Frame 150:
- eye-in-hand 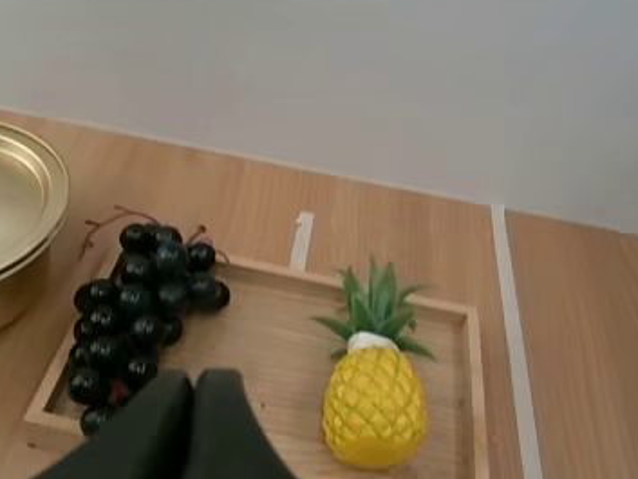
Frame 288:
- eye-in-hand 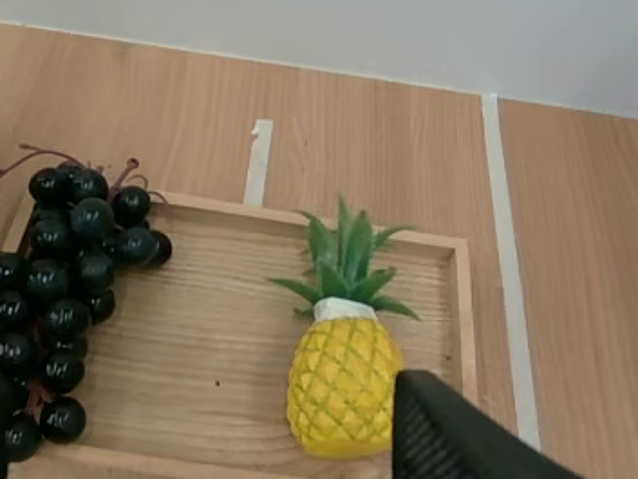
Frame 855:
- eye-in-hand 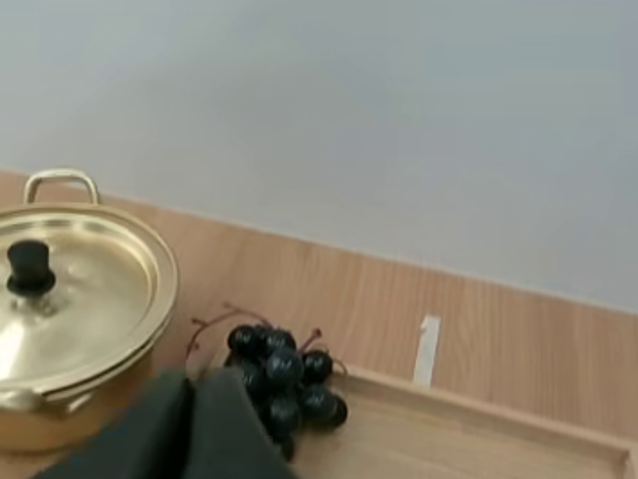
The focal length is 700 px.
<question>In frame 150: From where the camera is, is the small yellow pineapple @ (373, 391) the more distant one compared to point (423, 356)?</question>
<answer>No.</answer>
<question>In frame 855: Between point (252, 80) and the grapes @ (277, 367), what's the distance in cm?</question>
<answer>23.3 cm.</answer>
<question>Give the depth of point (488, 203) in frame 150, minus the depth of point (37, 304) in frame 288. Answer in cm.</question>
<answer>30.8 cm.</answer>
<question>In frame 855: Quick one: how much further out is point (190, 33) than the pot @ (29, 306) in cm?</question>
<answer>11.8 cm.</answer>
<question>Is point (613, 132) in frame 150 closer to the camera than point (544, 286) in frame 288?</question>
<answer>No.</answer>
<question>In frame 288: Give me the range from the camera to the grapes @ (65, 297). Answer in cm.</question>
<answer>32.7 cm.</answer>
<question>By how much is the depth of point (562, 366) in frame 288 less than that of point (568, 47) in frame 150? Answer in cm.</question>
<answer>11.0 cm.</answer>
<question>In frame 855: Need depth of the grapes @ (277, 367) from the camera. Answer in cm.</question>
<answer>38.7 cm.</answer>
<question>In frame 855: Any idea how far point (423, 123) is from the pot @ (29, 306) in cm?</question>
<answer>29.3 cm.</answer>
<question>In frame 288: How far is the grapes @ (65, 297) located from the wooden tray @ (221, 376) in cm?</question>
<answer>9.2 cm.</answer>
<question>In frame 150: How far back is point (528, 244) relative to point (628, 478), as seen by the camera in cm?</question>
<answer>15.1 cm.</answer>
